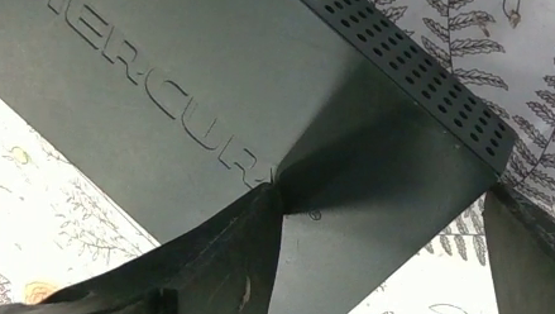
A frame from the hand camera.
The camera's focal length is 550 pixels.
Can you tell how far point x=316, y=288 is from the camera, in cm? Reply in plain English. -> The distance between the lens and point x=316, y=288 is 15.9 cm.
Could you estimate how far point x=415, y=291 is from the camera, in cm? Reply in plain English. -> In camera coordinates, point x=415, y=291 has a depth of 17.5 cm.
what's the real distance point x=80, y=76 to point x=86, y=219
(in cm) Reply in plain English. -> A string stretched from point x=80, y=76 to point x=86, y=219 would measure 9.4 cm.
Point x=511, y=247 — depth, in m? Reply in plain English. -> From where the picture was taken, point x=511, y=247 is about 0.109 m away.
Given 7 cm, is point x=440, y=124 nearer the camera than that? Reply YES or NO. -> NO
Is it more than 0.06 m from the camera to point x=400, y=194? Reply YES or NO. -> YES
